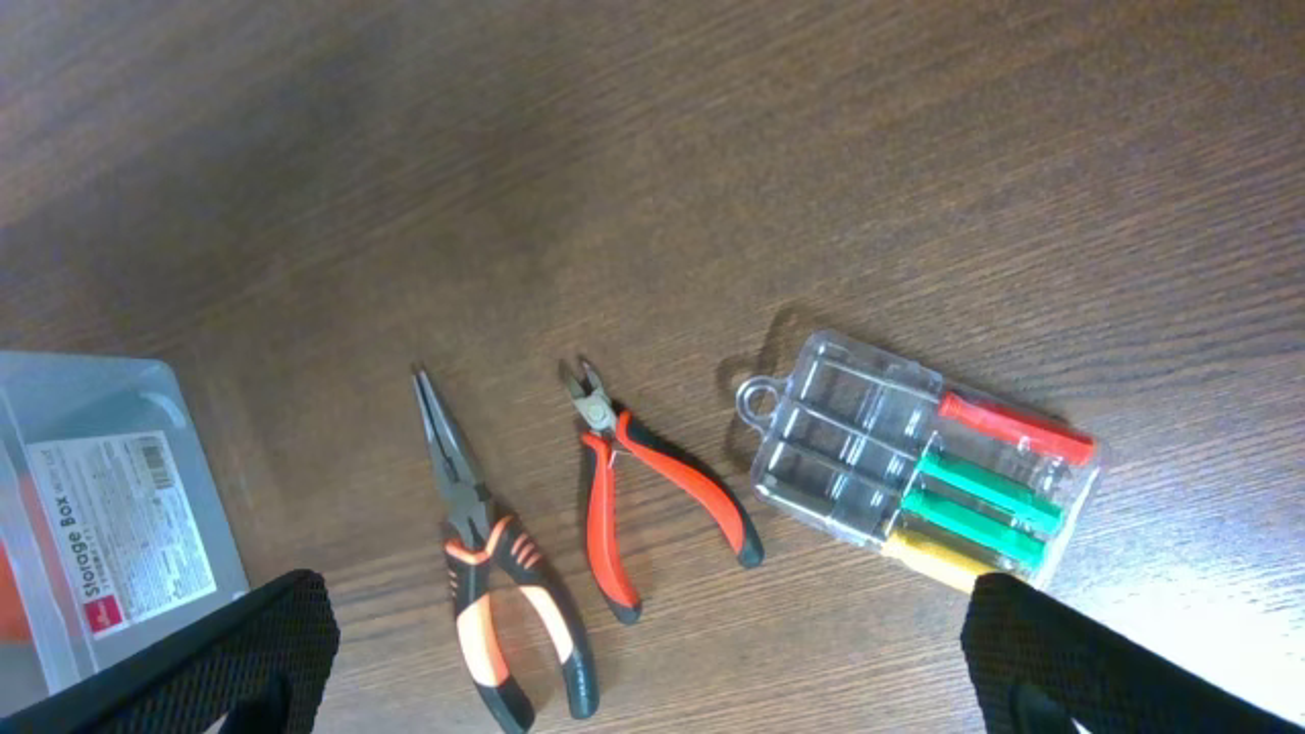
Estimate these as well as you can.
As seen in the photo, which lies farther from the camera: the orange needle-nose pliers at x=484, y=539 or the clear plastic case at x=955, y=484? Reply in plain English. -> Probably the orange needle-nose pliers.
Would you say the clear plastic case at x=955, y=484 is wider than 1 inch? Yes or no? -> yes
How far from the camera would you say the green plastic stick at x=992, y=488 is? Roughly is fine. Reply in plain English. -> Its depth is about 10 inches.
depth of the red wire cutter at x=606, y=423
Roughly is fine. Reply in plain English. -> 11 inches from the camera.
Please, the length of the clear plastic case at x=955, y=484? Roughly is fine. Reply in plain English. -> It's about 5 inches long.
